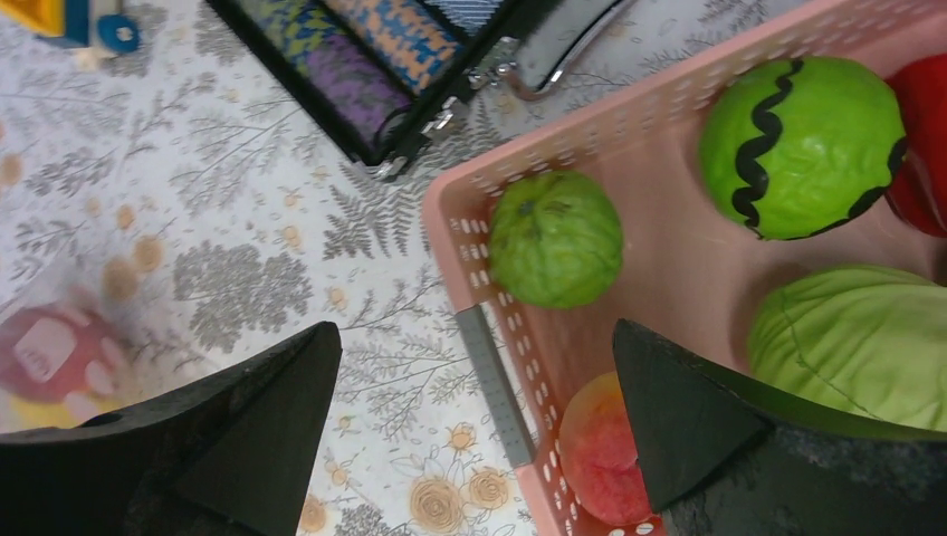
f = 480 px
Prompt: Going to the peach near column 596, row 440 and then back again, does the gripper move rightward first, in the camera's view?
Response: yes

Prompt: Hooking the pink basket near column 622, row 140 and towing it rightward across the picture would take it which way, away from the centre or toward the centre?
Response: away from the centre

